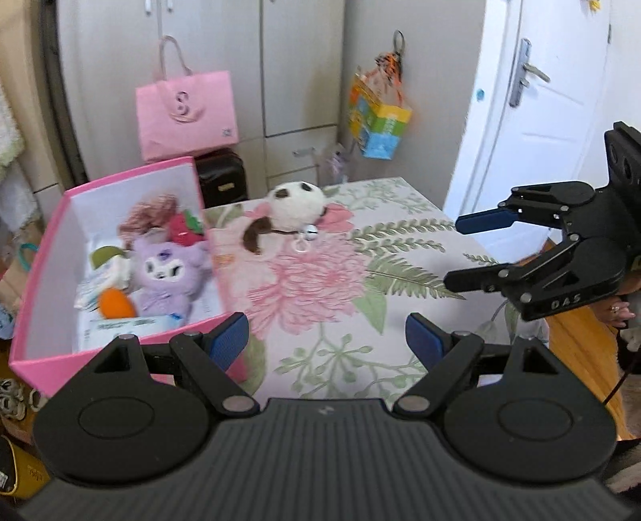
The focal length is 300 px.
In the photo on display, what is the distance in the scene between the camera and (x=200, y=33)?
0.72 metres

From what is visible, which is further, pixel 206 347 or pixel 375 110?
pixel 375 110

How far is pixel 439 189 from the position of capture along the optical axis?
83.2 centimetres

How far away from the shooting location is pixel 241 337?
128 millimetres

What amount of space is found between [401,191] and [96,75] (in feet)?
3.15

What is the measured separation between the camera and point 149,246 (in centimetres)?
29.1

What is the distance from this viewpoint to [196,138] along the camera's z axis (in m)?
0.81

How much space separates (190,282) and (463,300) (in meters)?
0.32

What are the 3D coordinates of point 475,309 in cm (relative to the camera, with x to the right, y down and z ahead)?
(18.9, 7.7, 33.5)

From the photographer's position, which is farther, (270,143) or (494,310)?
(270,143)

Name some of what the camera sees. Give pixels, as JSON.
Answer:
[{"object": "pink box", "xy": [44, 257]}]

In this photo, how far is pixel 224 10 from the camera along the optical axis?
2.304 ft

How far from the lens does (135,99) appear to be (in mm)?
737

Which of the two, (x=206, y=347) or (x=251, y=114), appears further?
(x=251, y=114)

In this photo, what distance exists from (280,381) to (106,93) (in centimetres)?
98.2

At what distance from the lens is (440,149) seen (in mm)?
777

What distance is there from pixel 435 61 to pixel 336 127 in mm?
621

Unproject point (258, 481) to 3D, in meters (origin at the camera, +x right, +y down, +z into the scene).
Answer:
(-0.011, 0.039, 0.038)
